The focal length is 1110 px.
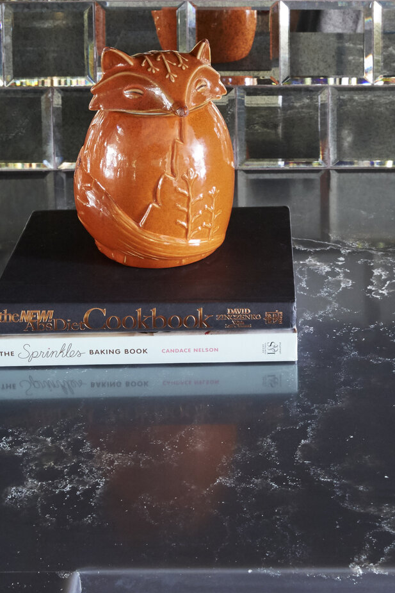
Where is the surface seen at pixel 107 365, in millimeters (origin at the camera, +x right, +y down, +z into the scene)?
(-85, 65, 1068)

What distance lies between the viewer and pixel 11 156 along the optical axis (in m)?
1.84

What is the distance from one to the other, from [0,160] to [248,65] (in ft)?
1.42

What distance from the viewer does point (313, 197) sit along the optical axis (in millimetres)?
1677

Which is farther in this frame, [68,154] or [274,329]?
[68,154]

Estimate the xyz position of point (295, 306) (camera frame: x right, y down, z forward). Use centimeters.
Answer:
(10, 1, 111)

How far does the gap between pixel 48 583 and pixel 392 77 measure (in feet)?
3.99

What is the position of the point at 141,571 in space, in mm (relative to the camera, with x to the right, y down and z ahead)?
(-36, 180, 740)

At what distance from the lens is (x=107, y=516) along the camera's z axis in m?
0.81

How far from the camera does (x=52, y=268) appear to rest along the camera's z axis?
3.77 feet

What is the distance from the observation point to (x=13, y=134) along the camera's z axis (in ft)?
6.00

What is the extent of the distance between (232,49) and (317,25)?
0.46ft

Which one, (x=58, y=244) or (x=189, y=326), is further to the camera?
(x=58, y=244)

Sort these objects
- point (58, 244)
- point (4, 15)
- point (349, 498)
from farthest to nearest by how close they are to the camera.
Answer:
point (4, 15) > point (58, 244) > point (349, 498)

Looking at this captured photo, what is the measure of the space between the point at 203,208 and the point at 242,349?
160 mm

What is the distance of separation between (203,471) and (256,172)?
997 mm

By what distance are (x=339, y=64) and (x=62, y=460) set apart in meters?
1.04

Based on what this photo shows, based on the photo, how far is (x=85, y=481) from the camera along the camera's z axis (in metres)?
0.87

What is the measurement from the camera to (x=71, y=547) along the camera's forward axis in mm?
774

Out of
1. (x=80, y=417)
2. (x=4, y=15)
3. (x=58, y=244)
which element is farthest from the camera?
(x=4, y=15)

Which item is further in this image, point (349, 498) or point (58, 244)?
point (58, 244)

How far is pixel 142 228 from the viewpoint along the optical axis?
1.12 metres

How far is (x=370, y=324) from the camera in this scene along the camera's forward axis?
3.85 ft
